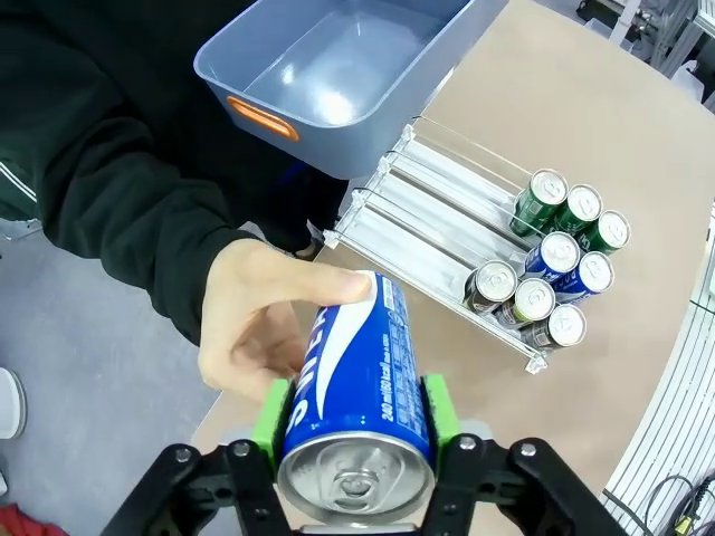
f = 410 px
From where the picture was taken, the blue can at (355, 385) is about 0.126 metres away.
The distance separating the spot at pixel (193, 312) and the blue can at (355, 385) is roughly 0.175 metres.
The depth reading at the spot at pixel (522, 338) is 0.548 metres.
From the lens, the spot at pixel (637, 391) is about 0.519 metres away.
